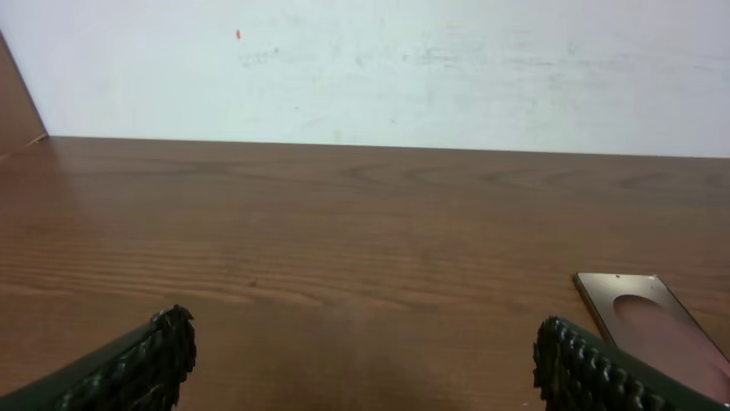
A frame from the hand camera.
(1) Estimate how far from the lens the spot at pixel column 40, row 151 is. Report lengths in centimeters.
Solution: 55.2 centimetres
(2) What's the distance from my viewpoint to the spot at pixel column 334, row 93 in centimeters?
Solution: 55.1 centimetres
(3) From the camera, how far is the spot at pixel column 390, row 368 in centimeters?
Solution: 26.7 centimetres
